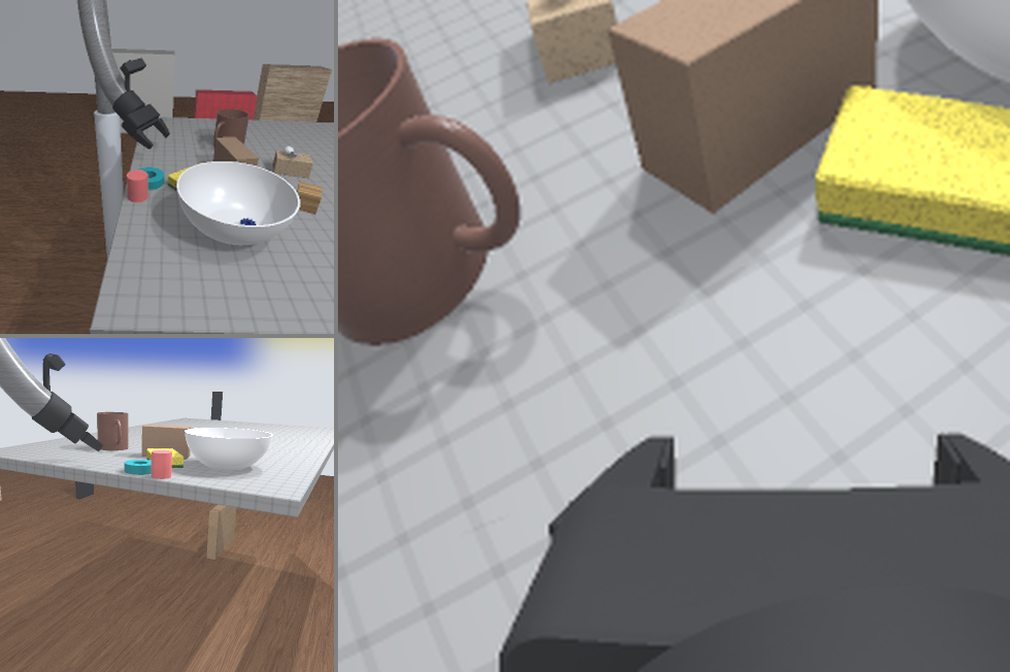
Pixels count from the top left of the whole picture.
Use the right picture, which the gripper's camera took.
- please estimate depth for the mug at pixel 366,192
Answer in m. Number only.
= 0.225
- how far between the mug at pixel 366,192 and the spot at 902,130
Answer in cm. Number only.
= 21.3
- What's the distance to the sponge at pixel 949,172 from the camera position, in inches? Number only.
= 9.7
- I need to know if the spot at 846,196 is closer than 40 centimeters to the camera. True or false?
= True
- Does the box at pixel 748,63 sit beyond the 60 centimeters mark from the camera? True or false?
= False
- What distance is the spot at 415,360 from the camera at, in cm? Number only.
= 27.2
